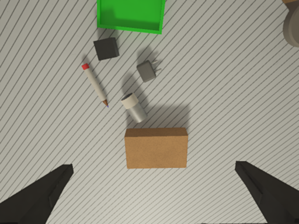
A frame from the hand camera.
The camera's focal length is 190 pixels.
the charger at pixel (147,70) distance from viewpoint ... 380mm
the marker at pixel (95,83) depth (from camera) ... 398mm
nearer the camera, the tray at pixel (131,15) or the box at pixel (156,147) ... The tray
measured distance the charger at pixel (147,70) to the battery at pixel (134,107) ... 81mm
